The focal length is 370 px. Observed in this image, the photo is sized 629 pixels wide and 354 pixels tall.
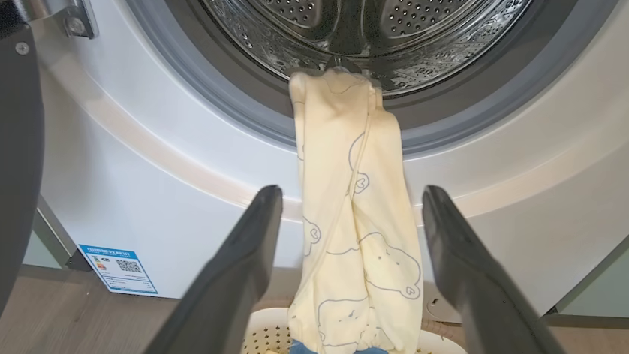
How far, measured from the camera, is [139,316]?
1.854 feet

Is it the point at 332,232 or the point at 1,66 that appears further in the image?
the point at 332,232

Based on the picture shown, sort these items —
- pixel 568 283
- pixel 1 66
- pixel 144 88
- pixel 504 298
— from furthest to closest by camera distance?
pixel 568 283, pixel 144 88, pixel 1 66, pixel 504 298

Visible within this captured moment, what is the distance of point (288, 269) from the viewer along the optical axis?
0.446 m

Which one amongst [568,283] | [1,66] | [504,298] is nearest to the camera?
[504,298]

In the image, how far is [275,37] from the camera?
34.4 centimetres

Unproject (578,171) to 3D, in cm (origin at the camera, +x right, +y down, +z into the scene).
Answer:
(21.7, -0.3, 28.0)

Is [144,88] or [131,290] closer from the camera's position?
[144,88]

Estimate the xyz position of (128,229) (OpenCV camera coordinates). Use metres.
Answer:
(-0.197, 0.055, 0.419)

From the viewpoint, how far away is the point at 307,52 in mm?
351

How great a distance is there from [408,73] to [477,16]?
0.255 feet

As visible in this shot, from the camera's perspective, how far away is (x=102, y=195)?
37.8cm

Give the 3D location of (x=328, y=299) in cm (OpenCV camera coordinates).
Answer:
(1.4, 11.9, 36.7)

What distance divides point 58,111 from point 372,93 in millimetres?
253

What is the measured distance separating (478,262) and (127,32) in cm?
27.7

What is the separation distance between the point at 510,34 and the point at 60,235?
0.510m

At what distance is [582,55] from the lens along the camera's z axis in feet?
0.750

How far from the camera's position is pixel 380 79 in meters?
0.340

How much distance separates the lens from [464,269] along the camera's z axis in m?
0.074

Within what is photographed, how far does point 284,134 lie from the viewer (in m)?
0.316

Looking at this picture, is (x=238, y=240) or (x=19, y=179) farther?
(x=19, y=179)

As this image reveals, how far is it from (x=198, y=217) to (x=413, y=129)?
0.231 meters

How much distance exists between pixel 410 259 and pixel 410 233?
2.8cm
